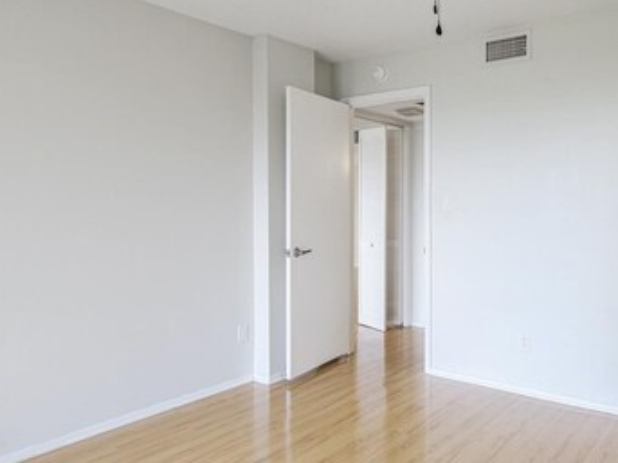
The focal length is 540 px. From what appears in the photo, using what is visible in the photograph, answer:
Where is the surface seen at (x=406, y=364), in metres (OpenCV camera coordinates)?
(0.75, 1.01, 4.10)

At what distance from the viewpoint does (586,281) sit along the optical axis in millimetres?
3010

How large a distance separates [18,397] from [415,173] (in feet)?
11.9

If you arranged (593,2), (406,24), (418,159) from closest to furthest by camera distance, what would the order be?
(593,2) → (406,24) → (418,159)

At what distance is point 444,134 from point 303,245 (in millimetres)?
1253

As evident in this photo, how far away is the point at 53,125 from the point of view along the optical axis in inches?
116

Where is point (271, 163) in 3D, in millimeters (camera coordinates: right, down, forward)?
(-238, -474, 3822)

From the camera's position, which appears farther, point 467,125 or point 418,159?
point 418,159

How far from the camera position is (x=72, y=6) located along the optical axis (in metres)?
2.99

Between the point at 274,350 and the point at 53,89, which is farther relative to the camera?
the point at 274,350

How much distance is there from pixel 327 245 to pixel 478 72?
1639 millimetres

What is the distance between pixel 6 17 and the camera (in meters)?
2.78

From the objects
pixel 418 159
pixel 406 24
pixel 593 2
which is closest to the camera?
pixel 593 2

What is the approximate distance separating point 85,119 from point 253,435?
73.8 inches

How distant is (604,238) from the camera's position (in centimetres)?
292

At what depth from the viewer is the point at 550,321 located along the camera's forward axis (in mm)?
3185

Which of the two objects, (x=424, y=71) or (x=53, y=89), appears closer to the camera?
(x=53, y=89)

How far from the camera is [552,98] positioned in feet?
10.2

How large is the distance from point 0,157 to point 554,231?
116 inches

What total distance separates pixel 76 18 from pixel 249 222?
1.56 m

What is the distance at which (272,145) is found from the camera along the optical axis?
12.6 feet

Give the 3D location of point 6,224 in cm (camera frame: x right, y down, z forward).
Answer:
(-137, -4, 282)

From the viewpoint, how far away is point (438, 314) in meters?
3.78
